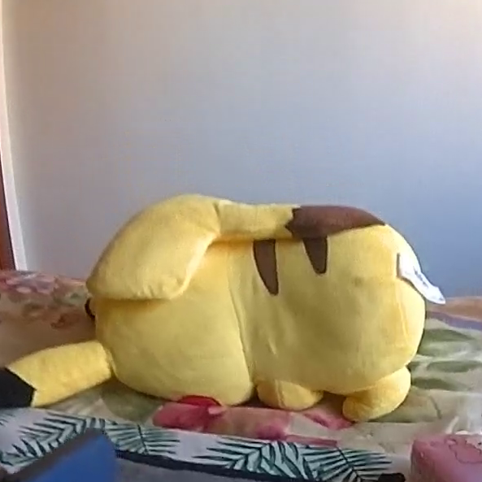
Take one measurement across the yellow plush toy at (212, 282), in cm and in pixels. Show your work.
Real size ≈ 21.4 cm
Opposite edges: (208, 396), (216, 199)
Size in pixels = √((216 - 208)² + (396 - 199)²) = 197 px
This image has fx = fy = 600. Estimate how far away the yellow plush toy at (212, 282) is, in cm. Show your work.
Depth = focal length × real size / size in pixels = 600 × 21.4 / 197 = 65.2 cm
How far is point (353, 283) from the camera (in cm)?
60.0
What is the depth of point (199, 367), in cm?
62.4
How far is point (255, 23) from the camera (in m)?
1.491
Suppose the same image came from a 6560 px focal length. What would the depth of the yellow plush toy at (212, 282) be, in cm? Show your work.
Depth = focal length × real size / size in pixels = 6560 × 21.4 / 197 = 712.6 cm
